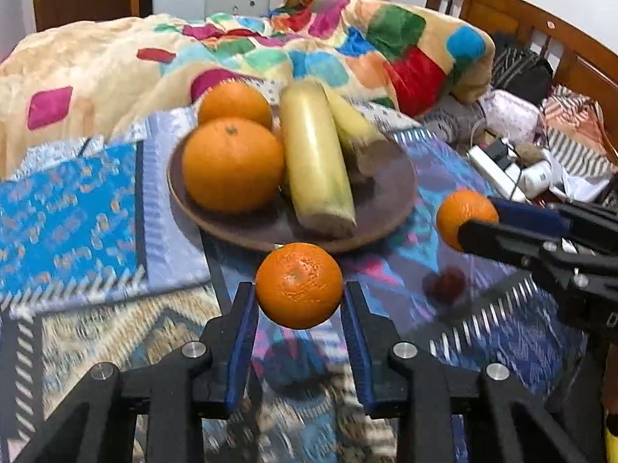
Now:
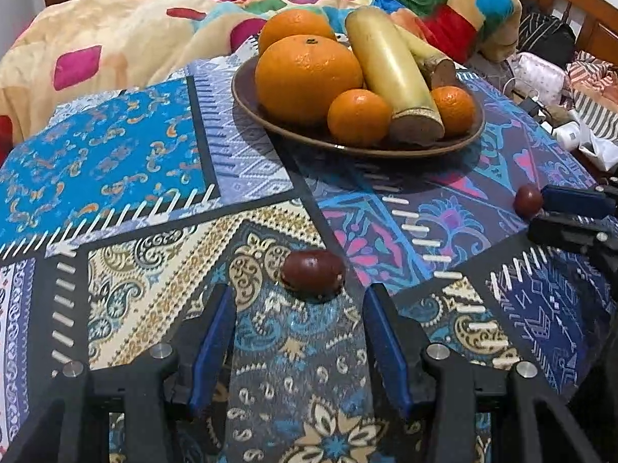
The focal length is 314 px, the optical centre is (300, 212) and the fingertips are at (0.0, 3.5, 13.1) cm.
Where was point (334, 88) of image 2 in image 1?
[249, 180]
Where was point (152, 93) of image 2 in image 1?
[104, 158]
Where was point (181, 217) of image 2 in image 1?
[115, 297]
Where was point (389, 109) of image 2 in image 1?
[300, 203]
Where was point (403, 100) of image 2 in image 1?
[313, 195]
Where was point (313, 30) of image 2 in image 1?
[244, 109]
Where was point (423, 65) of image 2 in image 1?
[351, 147]
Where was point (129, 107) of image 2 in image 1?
[83, 173]
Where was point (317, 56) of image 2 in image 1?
[233, 150]
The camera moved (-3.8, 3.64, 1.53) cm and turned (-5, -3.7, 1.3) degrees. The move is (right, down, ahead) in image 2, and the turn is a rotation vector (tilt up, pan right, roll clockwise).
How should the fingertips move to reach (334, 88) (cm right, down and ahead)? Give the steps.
Same point in image 1: (249, 180)
Lens distortion: small
Corrected for the turn = (249, 180) rotated by (5, 3.7, -1.3) degrees = (268, 153)
Parallax in x = 268 − 334 = -66 px
Pixels from centre = 268 − 300 = -32 px
Depth = (focal length × move right − pixels from centre × move ahead) ÷ parallax = (314 × (-3.8) − (-32) × 1.53) ÷ (-66) = (-1193.2 − (-48.96)) ÷ (-66) = -1144.24 ÷ (-66) = 17.3 cm
Right of the camera ≈ 2.0 cm
Down from the camera ≈ -7.3 cm
Offset = (right, down, depth) − fingertips = (2.0, -7.3, 17.3) − (0.0, 3.5, 13.1) = (2.0, -10.8, 4.2) cm
Between the fingers? no
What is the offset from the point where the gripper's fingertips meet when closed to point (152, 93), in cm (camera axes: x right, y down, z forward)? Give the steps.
Same point in image 1: (104, 158)
Lens distortion: too large to triangulate
Depth by eye ≈ 23.8 cm
Right of the camera ≈ -13.0 cm
Down from the camera ≈ -10.5 cm
Offset = (right, down, depth) − fingertips = (-13.0, -10.5, 23.8) − (0.0, 3.5, 13.1) = (-13.0, -14.0, 10.7) cm
Between the fingers? no
